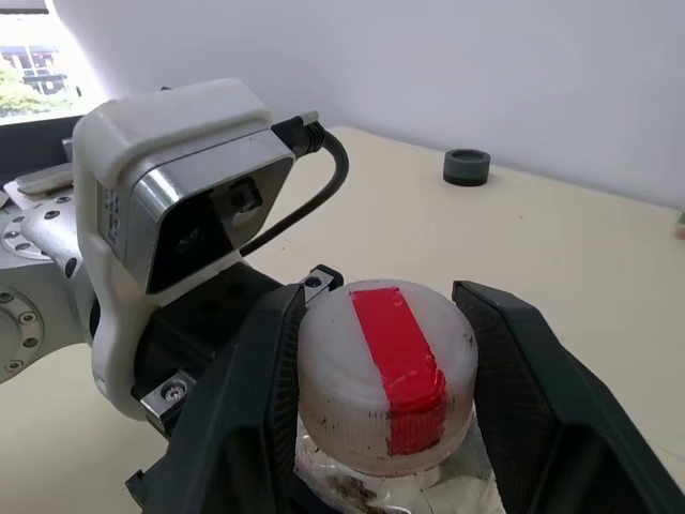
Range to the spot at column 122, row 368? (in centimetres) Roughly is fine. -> 14 cm
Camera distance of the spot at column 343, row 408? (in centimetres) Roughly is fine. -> 8 cm
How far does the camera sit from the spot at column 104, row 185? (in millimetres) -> 92 mm
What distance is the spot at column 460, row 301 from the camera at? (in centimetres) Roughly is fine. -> 10 cm
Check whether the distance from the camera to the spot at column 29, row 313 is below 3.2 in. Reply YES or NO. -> NO
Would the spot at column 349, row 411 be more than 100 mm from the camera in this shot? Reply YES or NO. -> NO
